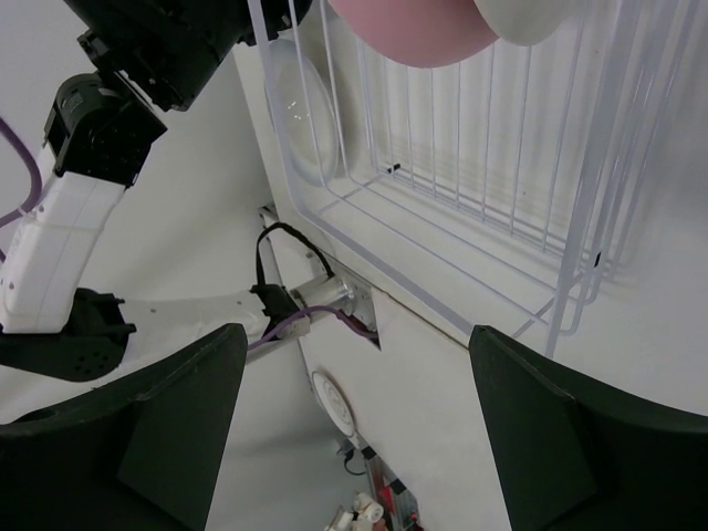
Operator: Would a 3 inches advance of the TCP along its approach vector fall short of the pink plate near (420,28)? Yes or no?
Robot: yes
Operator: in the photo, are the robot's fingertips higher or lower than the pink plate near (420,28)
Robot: lower
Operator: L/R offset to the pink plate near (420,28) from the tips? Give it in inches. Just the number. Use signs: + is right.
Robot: +1.0
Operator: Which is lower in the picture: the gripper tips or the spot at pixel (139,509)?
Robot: the spot at pixel (139,509)
